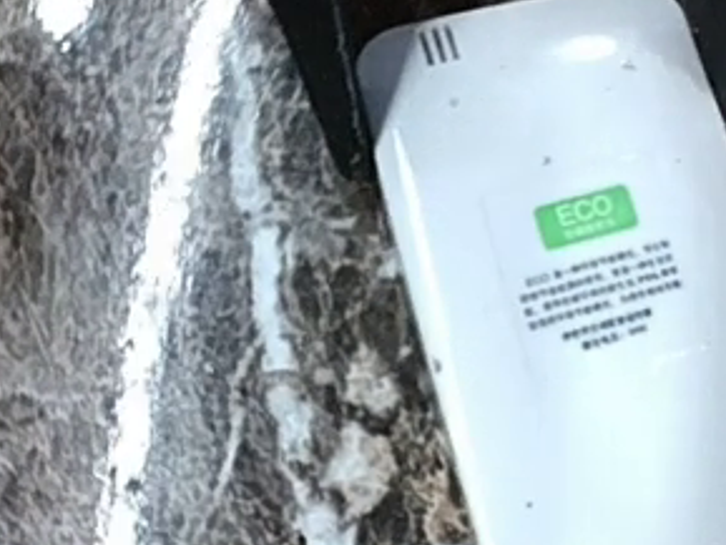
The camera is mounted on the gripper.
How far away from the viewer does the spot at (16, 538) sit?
Looks like 14 cm.
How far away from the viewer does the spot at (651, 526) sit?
Looks like 11 cm.
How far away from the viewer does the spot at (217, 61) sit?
Looks like 15 cm.
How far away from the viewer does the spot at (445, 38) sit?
Looks like 13 cm.
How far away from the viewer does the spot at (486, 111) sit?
Looks like 13 cm.
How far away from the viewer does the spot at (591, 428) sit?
Looks like 12 cm.
